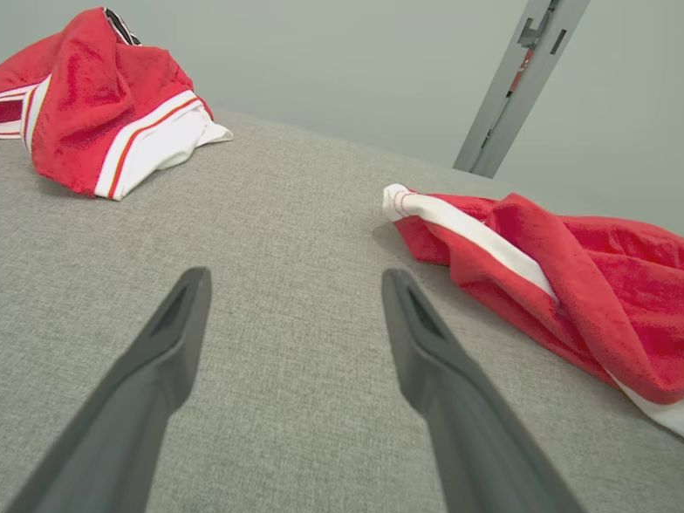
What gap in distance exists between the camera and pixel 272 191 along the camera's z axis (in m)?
0.318

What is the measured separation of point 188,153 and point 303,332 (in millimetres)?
189

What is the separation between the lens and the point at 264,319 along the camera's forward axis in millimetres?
221

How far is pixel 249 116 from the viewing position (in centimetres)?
44.5

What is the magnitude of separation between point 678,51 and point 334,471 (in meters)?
0.793

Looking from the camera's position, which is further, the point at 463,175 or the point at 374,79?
the point at 374,79

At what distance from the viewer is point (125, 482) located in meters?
0.059

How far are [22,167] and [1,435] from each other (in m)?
0.209

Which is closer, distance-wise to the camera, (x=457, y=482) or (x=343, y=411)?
(x=457, y=482)

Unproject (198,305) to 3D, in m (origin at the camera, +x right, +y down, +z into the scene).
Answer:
(-0.031, 0.011, 0.090)

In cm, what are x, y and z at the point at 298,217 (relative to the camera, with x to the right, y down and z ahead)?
(-3.0, -2.7, 29.8)

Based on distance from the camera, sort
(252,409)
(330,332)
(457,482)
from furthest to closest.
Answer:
(330,332) → (252,409) → (457,482)

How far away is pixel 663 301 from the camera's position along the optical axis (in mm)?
262

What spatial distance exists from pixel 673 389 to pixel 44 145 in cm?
37.4

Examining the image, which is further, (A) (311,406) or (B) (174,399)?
(A) (311,406)

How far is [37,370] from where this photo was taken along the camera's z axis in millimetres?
167

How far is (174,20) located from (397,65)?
361 mm

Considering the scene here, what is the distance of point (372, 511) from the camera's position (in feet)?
0.555

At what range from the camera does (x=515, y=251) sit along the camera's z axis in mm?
253

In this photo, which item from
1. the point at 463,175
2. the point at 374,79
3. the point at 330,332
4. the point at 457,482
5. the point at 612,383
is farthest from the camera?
the point at 374,79

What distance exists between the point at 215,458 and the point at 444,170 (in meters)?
0.370

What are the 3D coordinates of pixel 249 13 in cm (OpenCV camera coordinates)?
(-14.0, -37.4, 63.6)

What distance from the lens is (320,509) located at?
0.164 metres
